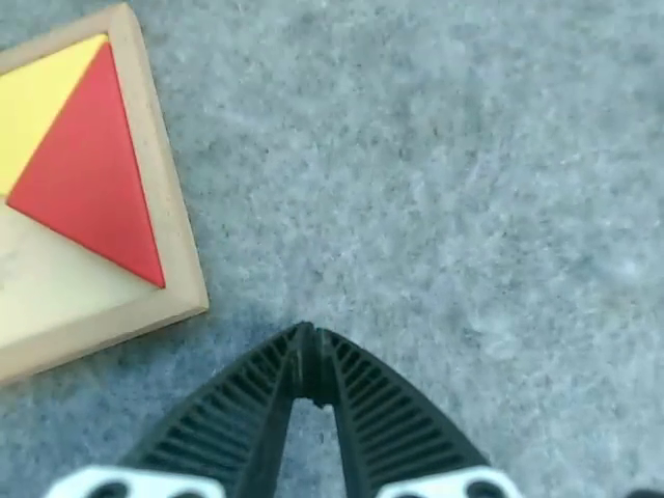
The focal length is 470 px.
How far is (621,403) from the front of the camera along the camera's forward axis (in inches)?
5.01

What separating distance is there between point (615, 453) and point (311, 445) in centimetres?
8.3

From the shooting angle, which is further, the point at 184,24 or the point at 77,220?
the point at 184,24

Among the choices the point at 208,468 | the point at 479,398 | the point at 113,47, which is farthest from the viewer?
the point at 113,47

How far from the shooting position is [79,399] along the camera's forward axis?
0.15 metres

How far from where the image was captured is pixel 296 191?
0.16 m

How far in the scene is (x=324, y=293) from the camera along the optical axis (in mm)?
147

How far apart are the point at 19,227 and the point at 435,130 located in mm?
147

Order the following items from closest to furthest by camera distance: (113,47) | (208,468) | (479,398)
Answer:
(208,468), (479,398), (113,47)

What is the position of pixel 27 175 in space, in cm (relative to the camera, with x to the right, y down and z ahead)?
(-10.8, -2.5, 16.0)

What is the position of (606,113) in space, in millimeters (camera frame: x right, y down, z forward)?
(81, -42, 146)

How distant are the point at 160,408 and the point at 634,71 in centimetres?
18.2

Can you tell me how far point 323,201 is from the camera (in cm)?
15.3

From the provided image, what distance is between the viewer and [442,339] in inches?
5.44

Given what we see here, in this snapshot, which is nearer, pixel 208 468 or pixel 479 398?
pixel 208 468

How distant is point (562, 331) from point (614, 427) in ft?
0.09

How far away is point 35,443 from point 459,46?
7.45 inches

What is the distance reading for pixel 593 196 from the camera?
0.462ft

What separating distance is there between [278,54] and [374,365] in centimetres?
11.8

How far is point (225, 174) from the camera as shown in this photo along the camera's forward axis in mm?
160

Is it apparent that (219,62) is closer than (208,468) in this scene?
No

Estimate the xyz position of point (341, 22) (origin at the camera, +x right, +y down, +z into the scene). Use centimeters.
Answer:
(-0.1, -8.1, 16.7)

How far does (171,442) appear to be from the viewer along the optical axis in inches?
3.28
